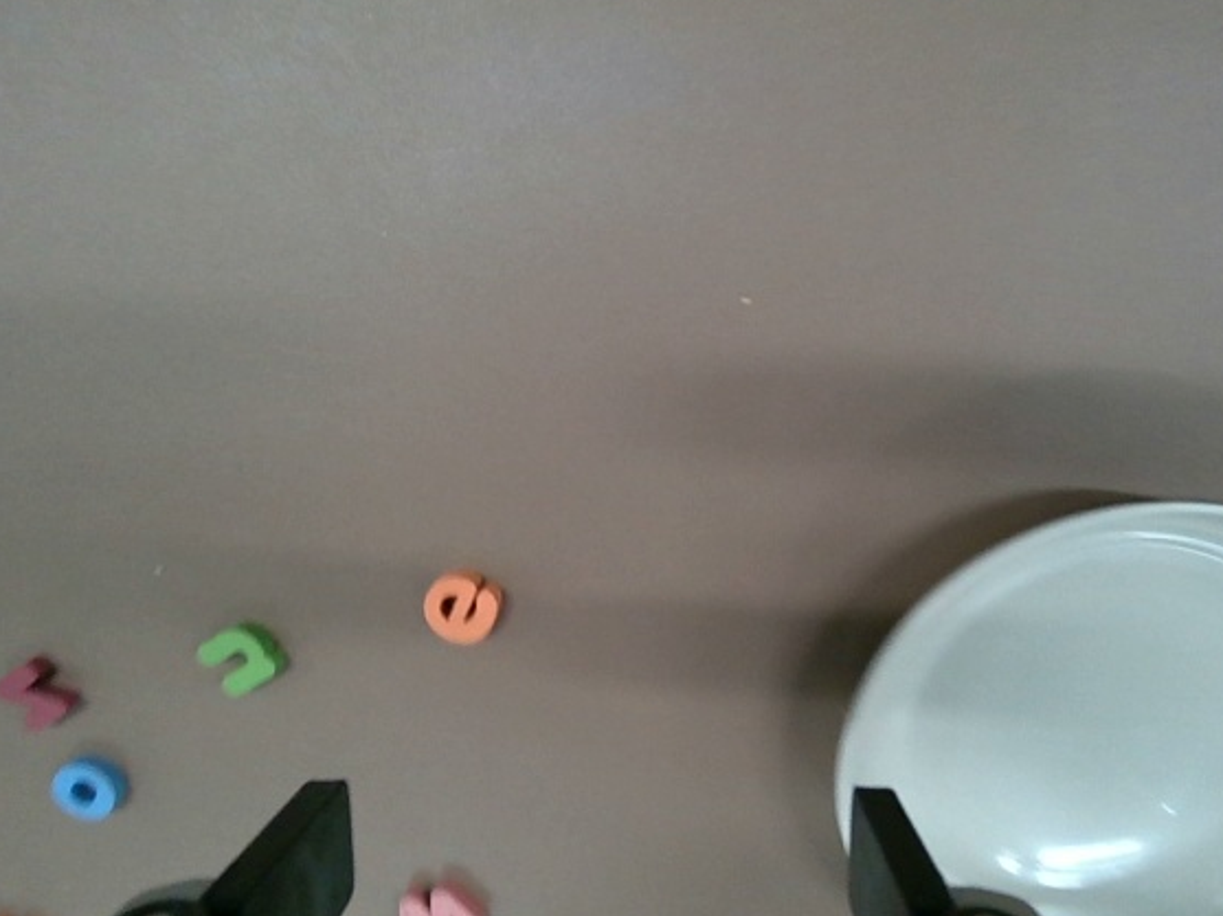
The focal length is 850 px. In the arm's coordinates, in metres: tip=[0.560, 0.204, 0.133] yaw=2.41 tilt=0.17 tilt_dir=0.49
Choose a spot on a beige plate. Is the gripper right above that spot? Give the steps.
Beige plate: at (1118, 717)
Spot straight below the gripper: (652, 557)
Gap right in the image ≈ 0.167 m
Gap up in the image ≈ -0.059 m
Image right, in the arm's axes = (cos(yaw), sin(yaw)) = (cos(2.41), sin(2.41)) = (-0.744, 0.668)
Image up, in the arm's axes = (-sin(yaw), cos(yaw)) = (-0.668, -0.744)
Move = gap right * image right + gap up * image up = 0.167 * (-0.744, 0.668) + (-0.059) * (-0.668, -0.744) = (-0.085, 0.155) m
Goal = tip + move = (0.560, 0.204) + (-0.085, 0.155) = (0.475, 0.359) m
Length of the move = sqrt((-0.085)^2 + 0.155^2) = 0.177 m
Lined up (within 0.02 m)? 0.177 >= 0.02, so no
